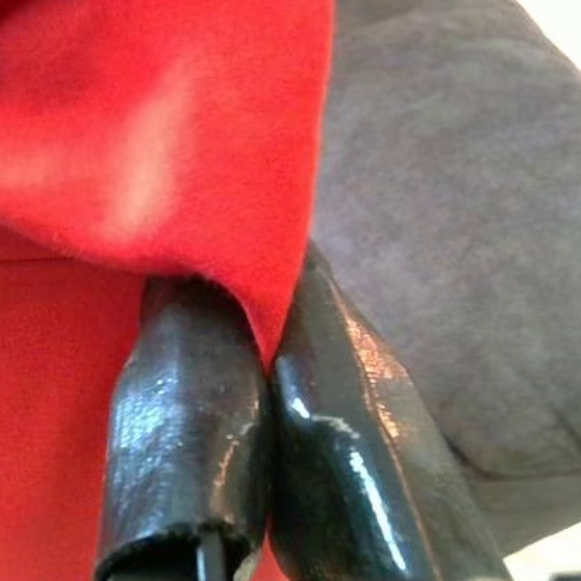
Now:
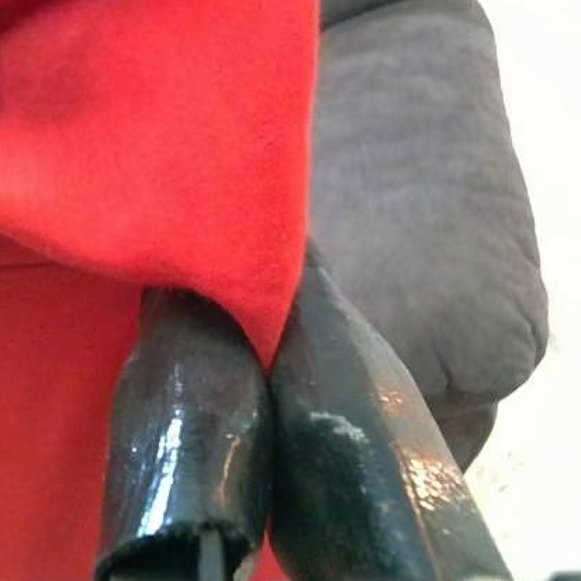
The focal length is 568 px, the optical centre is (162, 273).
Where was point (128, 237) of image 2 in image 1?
moved
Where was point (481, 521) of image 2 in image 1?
on the gripper
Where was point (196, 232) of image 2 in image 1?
moved
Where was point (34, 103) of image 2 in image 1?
moved
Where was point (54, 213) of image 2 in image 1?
moved
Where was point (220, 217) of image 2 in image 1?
moved
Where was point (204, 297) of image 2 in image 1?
moved
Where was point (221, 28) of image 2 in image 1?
moved
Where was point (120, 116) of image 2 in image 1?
moved
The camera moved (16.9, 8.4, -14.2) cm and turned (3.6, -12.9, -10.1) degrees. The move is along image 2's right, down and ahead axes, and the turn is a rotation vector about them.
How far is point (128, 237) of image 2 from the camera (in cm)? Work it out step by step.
Same point in image 1: it moved, so can't triangulate
Depth ≈ 6.5 cm
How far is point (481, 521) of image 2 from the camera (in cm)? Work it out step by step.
Same point in image 1: it moves with the camera, so can't triangulate
Depth ≈ 6.2 cm
